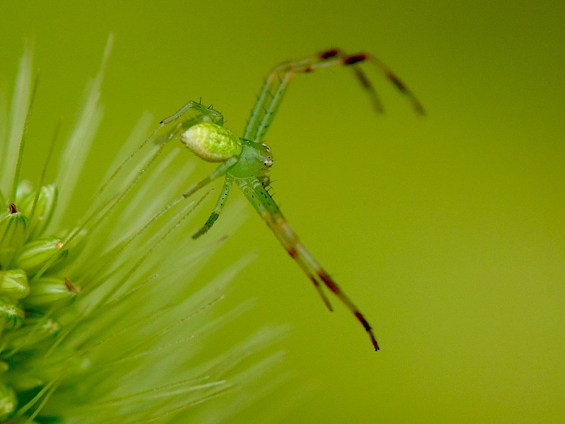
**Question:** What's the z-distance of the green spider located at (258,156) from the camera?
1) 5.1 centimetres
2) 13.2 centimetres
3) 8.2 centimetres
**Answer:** 1

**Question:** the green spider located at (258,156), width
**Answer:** 1.4 centimetres

